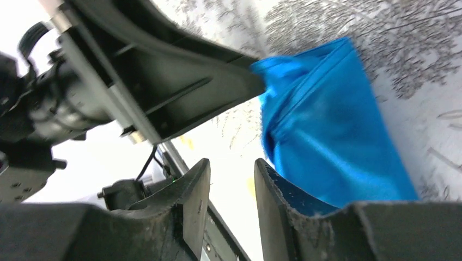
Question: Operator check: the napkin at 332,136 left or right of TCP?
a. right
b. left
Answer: a. right

